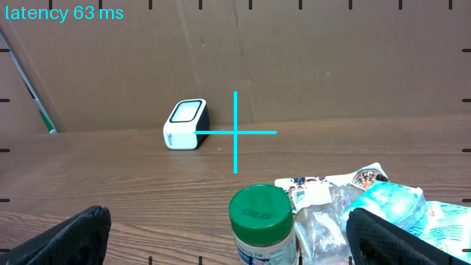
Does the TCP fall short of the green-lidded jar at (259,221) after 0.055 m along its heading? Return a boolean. True
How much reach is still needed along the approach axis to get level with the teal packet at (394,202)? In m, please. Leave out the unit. 0.114
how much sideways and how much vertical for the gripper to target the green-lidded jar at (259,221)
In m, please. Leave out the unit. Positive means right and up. +0.024, -0.101
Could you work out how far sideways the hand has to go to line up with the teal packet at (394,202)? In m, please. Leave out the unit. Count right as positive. +0.159
